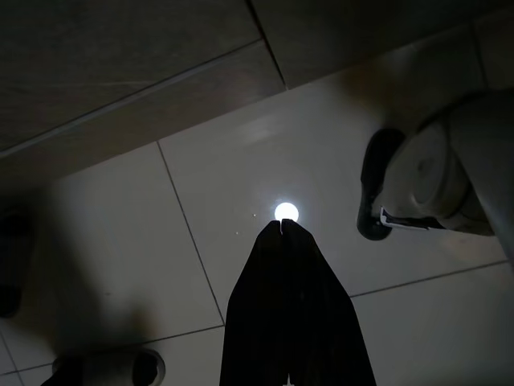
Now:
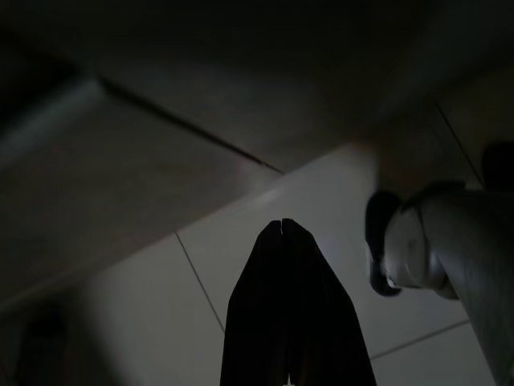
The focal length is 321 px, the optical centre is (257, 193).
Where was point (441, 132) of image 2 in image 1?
[471, 66]
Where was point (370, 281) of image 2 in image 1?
[358, 225]
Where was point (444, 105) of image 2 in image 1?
[482, 34]
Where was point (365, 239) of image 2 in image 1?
[360, 178]
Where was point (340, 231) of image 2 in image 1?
[337, 163]
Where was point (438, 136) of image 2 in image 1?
[467, 71]
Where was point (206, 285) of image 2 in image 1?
[185, 203]
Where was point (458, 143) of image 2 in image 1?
[486, 82]
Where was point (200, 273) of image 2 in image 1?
[179, 190]
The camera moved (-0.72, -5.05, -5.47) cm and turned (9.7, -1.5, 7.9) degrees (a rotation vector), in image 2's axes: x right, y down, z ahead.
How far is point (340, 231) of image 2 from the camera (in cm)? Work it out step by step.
Match in image 1: (337, 163)
Lens distortion: small
With the camera's turn undone = (337, 163) rotated by (-9.7, 1.5, -7.9) degrees = (344, 206)
Parallax in y = 206 - 231 = -25 px
Pixels from centre = 206 - 193 = 13 px
Depth = (focal length × move down - pixels from centre × move ahead) / parallax = (321 × (-5.05) - 13 × (-5.47)) / (-25) = (-1621.05 - (-71.11)) / (-25) = -1549.94 / (-25) = 62.0 cm
